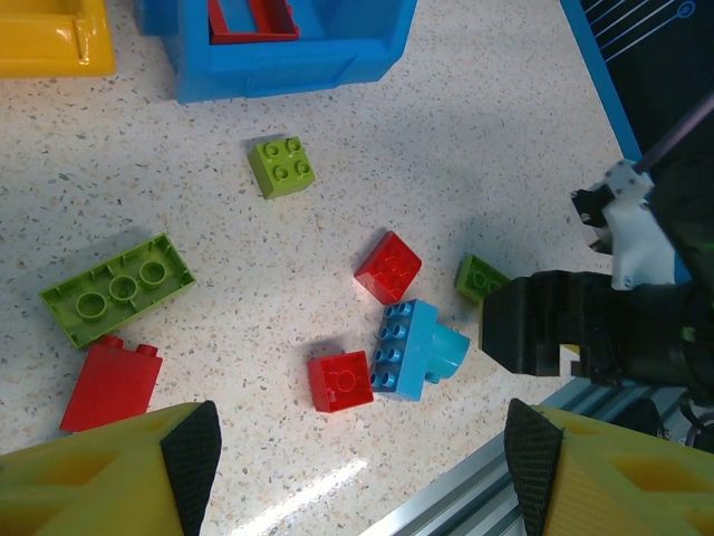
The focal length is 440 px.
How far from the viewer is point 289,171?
276mm

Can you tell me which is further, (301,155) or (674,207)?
(301,155)

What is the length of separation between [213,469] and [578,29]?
66.8 centimetres

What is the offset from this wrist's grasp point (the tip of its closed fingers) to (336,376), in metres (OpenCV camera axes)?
(-0.014, 0.031, 0.167)

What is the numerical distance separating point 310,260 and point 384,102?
15.7cm

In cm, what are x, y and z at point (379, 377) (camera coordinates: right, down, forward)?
(1.5, 7.2, 28.3)

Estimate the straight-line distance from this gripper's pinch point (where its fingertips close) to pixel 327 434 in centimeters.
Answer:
19.2

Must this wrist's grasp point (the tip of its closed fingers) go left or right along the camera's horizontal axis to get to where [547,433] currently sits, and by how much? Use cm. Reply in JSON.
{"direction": "right", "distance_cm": 3.2}

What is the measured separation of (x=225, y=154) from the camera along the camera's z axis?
0.282 metres

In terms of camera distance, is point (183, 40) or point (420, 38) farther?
point (420, 38)

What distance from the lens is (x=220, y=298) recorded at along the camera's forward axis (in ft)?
0.849

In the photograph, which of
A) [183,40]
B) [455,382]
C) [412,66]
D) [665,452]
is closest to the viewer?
[665,452]

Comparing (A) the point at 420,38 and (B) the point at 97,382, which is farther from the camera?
(A) the point at 420,38

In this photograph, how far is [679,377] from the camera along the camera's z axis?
0.724ft

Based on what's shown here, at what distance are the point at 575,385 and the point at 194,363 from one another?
1.085 feet

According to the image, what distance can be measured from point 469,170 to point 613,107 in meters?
0.306

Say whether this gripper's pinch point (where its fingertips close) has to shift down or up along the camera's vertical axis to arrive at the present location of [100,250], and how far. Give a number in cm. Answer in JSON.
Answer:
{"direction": "up", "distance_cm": 4.3}

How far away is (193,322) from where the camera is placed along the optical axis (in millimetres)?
249

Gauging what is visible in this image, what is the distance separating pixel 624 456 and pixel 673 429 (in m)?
0.493

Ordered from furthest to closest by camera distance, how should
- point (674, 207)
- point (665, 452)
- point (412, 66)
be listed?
point (412, 66), point (674, 207), point (665, 452)

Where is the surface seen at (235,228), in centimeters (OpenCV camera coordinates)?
(-7.6, -2.5, 27.4)

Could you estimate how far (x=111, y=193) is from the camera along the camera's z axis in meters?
0.243

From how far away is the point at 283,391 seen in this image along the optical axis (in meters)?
0.264

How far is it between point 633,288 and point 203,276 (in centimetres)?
25.1

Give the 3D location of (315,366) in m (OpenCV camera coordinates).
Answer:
(-0.025, 0.060, 0.264)

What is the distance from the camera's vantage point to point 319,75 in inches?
11.26

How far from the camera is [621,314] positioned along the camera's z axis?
0.244 metres
